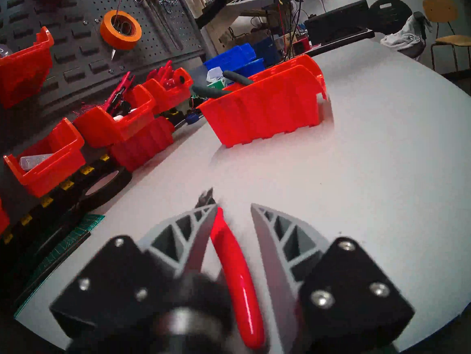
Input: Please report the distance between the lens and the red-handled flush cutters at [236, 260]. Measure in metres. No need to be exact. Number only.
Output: 0.11
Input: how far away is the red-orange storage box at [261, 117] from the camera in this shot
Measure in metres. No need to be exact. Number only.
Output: 0.25
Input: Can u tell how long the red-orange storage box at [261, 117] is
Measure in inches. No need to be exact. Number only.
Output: 6
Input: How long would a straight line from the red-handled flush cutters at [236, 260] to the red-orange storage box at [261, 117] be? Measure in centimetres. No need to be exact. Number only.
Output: 18
